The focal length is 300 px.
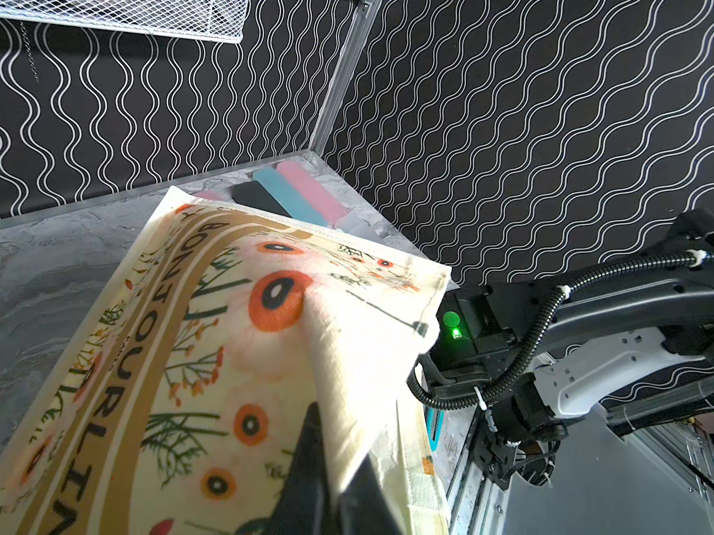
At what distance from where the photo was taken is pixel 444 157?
29.02 inches

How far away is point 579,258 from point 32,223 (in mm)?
979

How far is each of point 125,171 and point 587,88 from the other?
84.8 centimetres

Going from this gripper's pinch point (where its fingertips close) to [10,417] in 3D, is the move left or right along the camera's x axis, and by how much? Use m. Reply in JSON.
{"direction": "left", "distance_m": 0.364}

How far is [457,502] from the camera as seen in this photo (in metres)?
0.469

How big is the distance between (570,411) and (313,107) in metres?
0.820

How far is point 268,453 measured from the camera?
0.105m

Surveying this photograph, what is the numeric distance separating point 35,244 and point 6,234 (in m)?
0.036

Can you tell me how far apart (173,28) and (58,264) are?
0.348 m

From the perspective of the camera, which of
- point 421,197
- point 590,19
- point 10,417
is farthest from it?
point 421,197

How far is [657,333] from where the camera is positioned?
0.288m

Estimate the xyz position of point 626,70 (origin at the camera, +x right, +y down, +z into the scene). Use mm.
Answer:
(442, -304, 511)

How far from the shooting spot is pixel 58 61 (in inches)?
14.01

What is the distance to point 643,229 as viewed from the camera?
577 millimetres

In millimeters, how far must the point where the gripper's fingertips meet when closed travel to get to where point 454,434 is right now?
514

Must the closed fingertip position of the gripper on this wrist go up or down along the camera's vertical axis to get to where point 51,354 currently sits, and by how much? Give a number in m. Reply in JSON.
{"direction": "down", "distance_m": 0.055}

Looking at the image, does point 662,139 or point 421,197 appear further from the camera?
point 421,197

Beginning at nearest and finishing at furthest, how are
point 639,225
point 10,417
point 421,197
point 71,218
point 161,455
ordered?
point 161,455 < point 10,417 < point 71,218 < point 639,225 < point 421,197

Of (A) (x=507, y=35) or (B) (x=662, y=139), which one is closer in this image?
(B) (x=662, y=139)

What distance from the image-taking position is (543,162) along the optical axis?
2.055ft

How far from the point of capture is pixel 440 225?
80.8 cm

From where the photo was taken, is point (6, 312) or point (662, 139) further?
point (662, 139)

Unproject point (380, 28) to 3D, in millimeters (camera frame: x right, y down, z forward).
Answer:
(57, -549, 713)

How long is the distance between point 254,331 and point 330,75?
83.8 centimetres

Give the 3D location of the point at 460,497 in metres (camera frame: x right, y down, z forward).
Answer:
(0.151, 0.320, 0.474)

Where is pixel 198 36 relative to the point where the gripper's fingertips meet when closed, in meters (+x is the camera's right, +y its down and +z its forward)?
(-0.190, -0.314, 0.248)

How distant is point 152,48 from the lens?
431 millimetres
